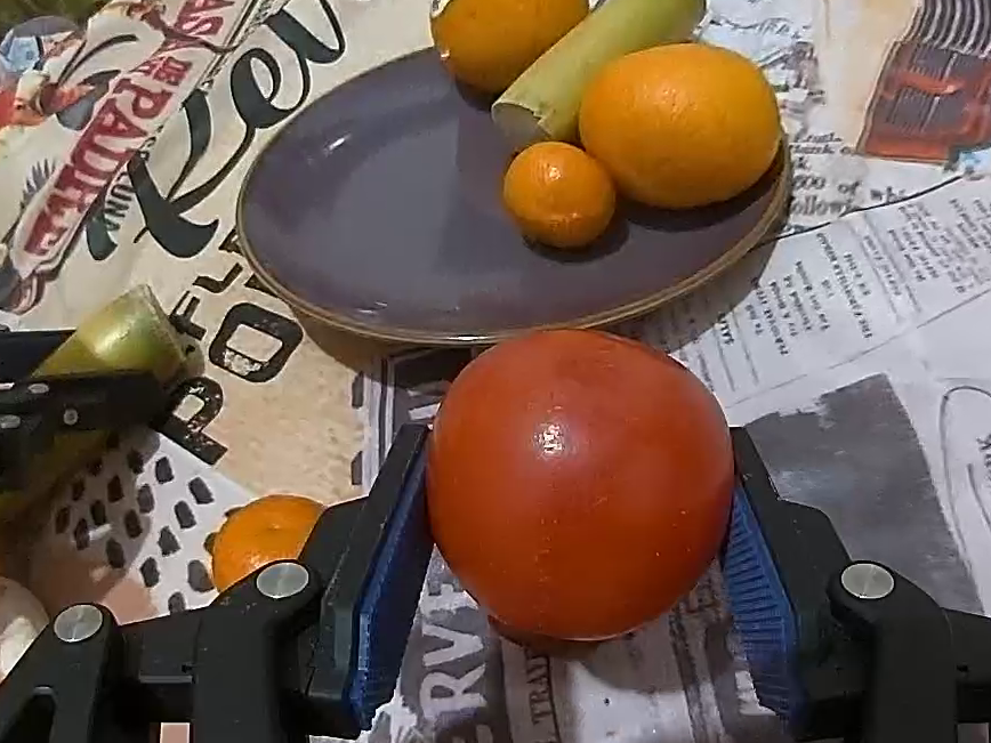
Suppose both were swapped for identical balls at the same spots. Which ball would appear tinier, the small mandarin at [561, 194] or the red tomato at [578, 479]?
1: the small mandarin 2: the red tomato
1

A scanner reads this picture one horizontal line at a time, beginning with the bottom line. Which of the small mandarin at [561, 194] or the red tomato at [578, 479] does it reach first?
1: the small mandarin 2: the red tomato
2

